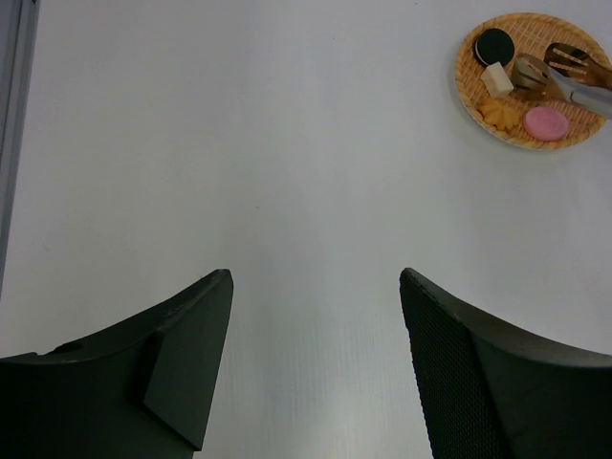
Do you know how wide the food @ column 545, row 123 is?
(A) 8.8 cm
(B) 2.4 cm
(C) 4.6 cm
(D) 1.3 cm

C

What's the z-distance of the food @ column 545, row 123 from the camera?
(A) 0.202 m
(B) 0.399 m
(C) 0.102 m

B

